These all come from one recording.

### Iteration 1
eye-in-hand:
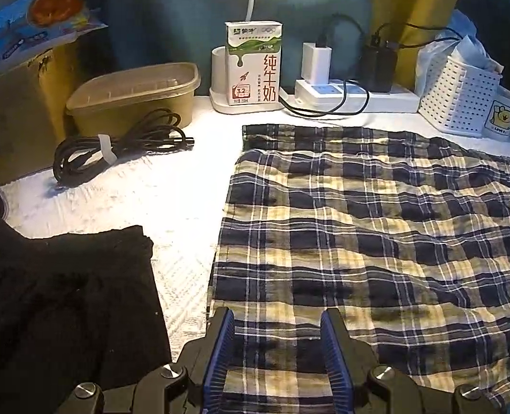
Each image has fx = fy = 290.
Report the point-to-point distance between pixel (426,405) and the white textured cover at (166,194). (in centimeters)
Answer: 23.3
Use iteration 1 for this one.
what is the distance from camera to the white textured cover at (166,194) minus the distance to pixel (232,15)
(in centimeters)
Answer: -5.5

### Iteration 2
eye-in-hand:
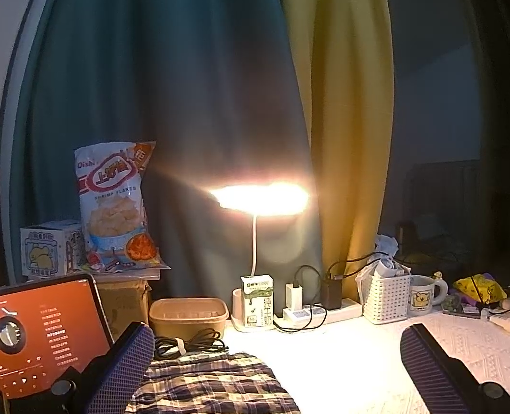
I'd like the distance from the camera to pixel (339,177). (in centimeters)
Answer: 61.5
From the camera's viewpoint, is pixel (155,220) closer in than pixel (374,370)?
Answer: nope
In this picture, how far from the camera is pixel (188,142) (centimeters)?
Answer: 57.3
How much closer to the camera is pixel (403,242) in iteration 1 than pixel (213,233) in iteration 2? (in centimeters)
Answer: 39.5
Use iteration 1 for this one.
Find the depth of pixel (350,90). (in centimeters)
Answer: 35.5
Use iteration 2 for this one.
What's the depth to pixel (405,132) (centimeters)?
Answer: 84.6
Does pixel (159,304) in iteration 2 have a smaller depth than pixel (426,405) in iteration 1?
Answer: nope
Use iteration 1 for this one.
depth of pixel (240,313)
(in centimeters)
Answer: 15.7
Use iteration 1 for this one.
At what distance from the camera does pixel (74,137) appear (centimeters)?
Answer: 25.1
